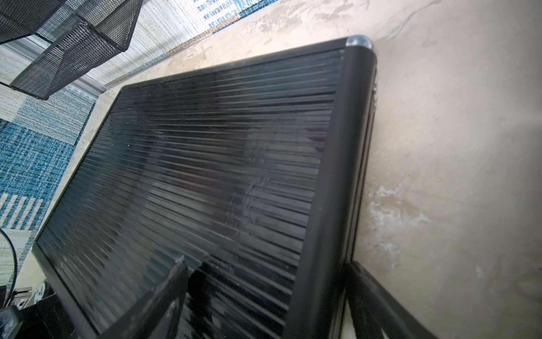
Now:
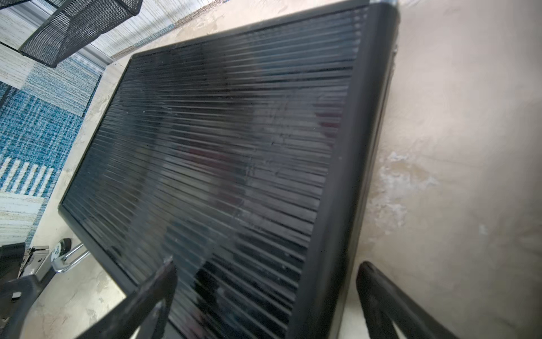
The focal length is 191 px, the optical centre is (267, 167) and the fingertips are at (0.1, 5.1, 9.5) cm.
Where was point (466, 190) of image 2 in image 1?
[458, 228]
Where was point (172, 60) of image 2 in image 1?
[161, 91]
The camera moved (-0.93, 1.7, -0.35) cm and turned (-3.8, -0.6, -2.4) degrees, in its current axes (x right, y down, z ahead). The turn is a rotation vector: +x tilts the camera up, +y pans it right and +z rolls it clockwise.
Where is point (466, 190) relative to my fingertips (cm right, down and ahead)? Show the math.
In image 1: (458, 228)
Lens distortion: small
Without the rotation = (458, 228) rotated by (3.8, 0.6, 2.4) degrees = (456, 223)
Parallax in y = 223 - 190 = 33 px
Pixels from centre = 223 - 167 = 56 px
Depth = (focal length × move down - pixels from centre × move ahead) / parallax = (191 × 1.7 - 56 × (-0.35)) / 33 = (324.7 - (-19.6)) / 33 = 344.3 / 33 = 10.4 cm
Right of the camera = (x - centre x) × depth / focal length = (466 - 267) × 10.4 / 191 = 10.8 cm
Down from the camera = (y - centre y) × depth / focal length = (190 - 167) × 10.4 / 191 = 1.3 cm
From the fingertips = (right, down, depth) - fingertips = (10.8, 1.3, 10.4) - (0.1, 5.1, 9.5) = (10.7, -3.8, 0.9) cm
Is that point where the fingertips would close? no
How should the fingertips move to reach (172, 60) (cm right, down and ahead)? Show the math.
In image 1: (161, 91)
Lens distortion: small, but non-square pixels can throw off triangulation
Depth by eye ≈ 21.0 cm
Right of the camera ≈ -10.5 cm
Down from the camera ≈ -11.0 cm
From the fingertips = (right, down, depth) - fingertips = (-10.5, -11.0, 21.0) - (0.1, 5.1, 9.5) = (-10.6, -16.1, 11.5) cm
Is that point where the fingertips would close? no
